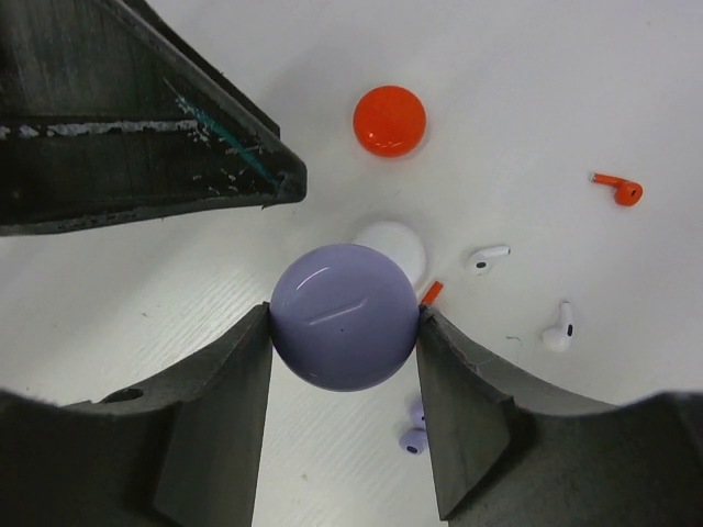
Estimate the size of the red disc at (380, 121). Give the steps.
Real span ≈ 4.7 cm
Opposite edges: (354, 121), (425, 121)
Span in pixels = 425 - 354 = 71 px
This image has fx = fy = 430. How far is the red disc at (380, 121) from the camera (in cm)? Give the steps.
Depth = focal length × real span / span in pixels = 430 × 4.7 / 71 = 28.5 cm
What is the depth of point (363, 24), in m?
0.314
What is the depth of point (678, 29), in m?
0.303
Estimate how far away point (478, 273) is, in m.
0.278
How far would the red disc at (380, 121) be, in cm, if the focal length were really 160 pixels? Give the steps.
Depth = focal length × real span / span in pixels = 160 × 4.7 / 71 = 10.6 cm
